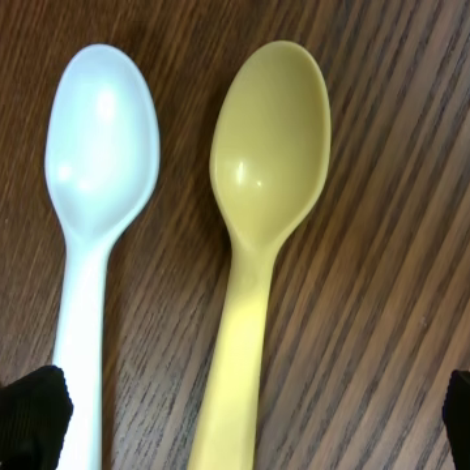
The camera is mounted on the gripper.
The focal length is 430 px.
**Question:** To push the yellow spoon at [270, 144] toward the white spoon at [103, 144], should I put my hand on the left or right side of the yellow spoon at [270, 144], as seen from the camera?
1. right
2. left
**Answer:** 1.

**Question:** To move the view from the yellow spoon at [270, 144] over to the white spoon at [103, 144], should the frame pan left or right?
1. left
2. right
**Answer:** 1.

